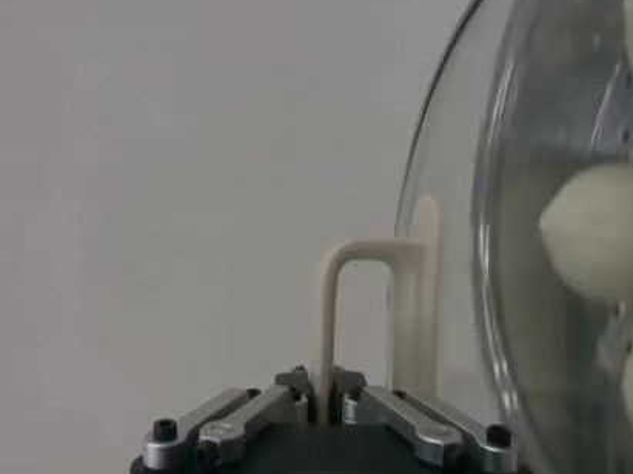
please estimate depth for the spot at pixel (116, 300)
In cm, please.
54.8
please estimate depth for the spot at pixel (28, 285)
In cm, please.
54.8
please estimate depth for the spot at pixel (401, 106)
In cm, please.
55.3
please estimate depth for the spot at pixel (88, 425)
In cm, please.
53.8
